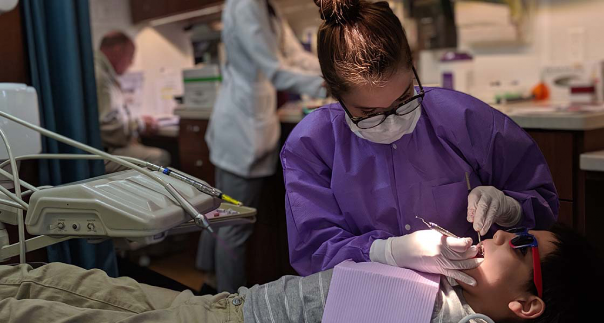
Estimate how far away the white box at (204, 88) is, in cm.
293.9
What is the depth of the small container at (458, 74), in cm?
268.6
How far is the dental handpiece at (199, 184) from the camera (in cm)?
109.9
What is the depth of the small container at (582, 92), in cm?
219.3
